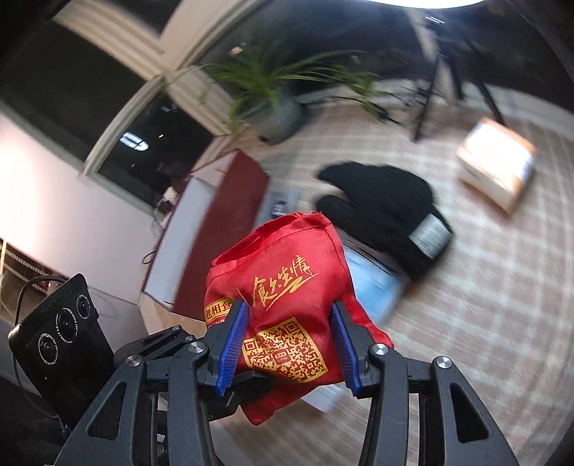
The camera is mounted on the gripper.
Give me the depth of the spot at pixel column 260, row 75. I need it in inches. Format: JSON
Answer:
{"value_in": 14.8}
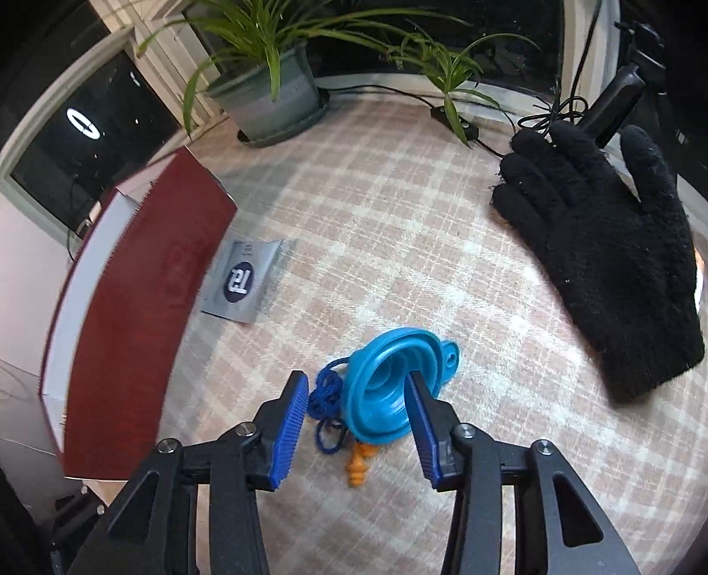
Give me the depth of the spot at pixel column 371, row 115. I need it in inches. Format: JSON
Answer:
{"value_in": 11.2}
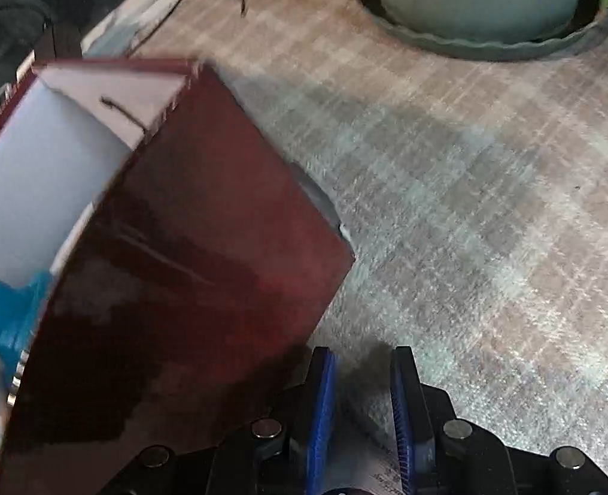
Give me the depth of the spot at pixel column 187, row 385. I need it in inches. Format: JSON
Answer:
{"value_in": 3.6}
